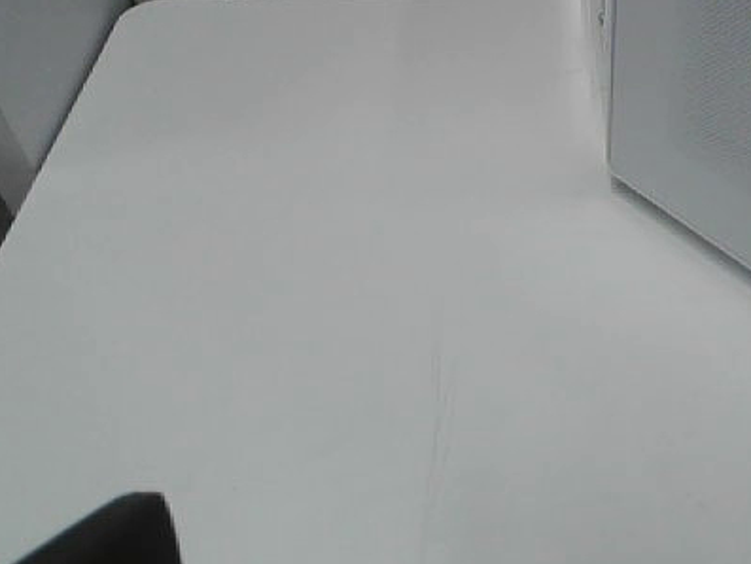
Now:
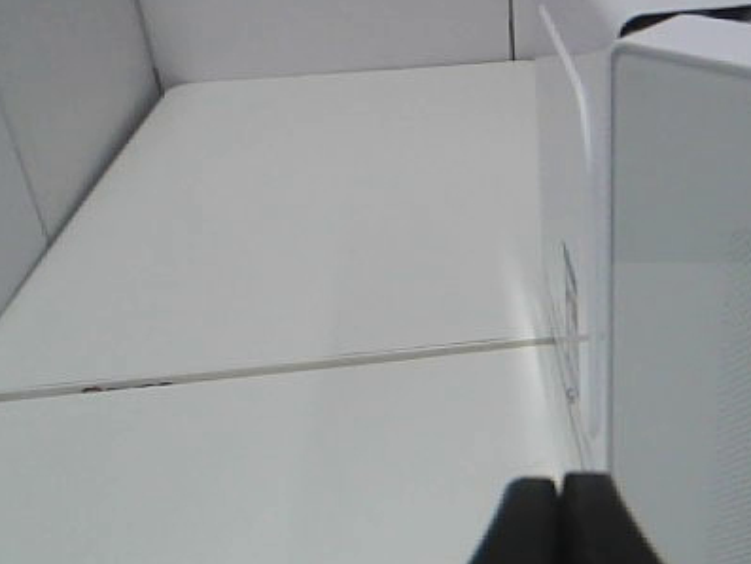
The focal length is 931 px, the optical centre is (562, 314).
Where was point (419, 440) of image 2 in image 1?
[482, 49]
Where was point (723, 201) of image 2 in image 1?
out of view
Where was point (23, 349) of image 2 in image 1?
out of view
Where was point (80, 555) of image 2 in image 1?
[239, 106]
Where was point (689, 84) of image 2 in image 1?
out of view
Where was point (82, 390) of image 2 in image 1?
out of view
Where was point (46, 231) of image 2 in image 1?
out of view
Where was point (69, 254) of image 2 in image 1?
out of view
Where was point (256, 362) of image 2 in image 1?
out of view
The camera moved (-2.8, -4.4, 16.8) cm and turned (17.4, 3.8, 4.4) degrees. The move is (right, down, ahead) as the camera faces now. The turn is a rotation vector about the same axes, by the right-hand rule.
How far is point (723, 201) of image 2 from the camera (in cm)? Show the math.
Match in image 1: out of view, so can't triangulate
Depth by eye ≈ 24.8 cm
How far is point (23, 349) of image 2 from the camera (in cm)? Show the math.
Match in image 1: out of view, so can't triangulate
Depth by eye ≈ 59.7 cm
